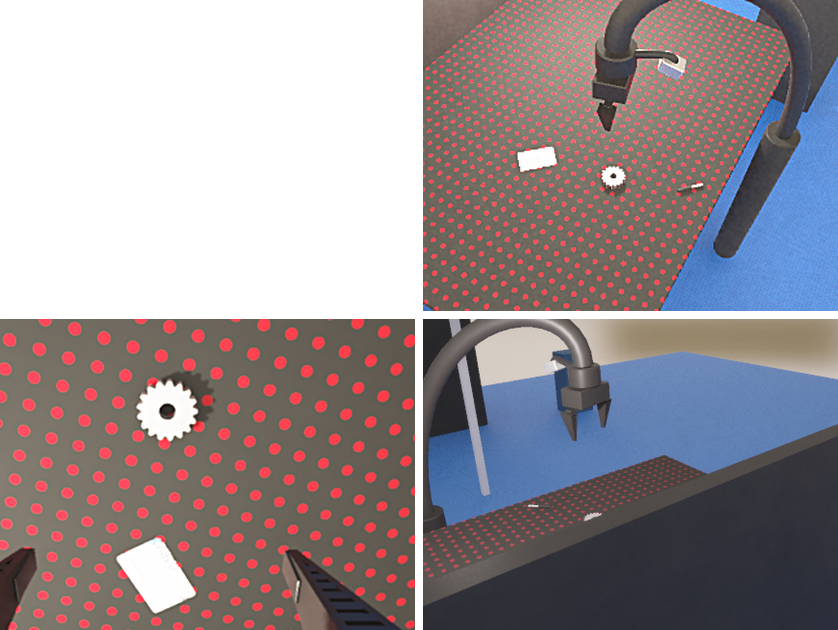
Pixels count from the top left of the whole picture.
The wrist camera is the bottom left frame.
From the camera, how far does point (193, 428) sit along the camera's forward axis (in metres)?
0.391

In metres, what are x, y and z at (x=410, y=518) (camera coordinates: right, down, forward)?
(0.218, 0.047, 0.452)

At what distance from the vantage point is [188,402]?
36.5cm

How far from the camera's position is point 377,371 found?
38.6 centimetres

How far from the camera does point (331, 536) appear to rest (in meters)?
0.453

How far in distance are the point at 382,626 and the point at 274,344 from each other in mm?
302

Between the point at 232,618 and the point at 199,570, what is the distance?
79 millimetres

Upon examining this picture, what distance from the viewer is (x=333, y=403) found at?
1.294 ft

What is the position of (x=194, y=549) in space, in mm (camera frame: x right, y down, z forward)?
(-15, 81, 445)

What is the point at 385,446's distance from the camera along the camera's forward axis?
41.6cm

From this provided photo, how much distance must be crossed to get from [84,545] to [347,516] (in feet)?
0.933

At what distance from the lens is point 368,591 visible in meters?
0.486

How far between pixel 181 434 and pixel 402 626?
1.202ft

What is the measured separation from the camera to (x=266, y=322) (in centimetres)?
35.9

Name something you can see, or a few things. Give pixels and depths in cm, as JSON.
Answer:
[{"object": "card", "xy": [157, 575], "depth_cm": 45.3}, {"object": "gear", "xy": [162, 397], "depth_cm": 36.1}]
